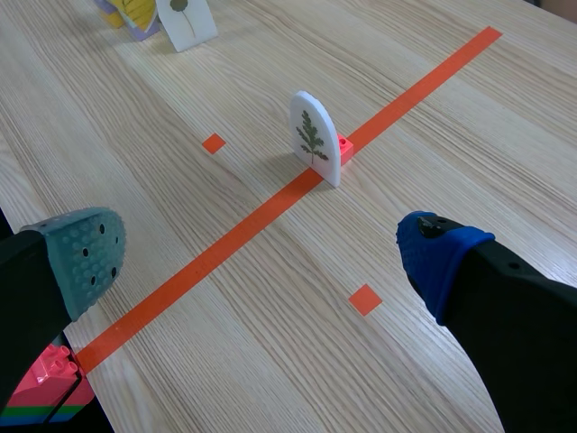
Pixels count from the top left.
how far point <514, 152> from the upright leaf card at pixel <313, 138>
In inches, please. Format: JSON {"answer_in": 7.7}
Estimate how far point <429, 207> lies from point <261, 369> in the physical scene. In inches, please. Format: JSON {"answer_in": 7.8}
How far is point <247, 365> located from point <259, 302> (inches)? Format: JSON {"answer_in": 1.9}
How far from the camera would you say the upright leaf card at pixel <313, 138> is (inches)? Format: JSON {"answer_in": 11.6}
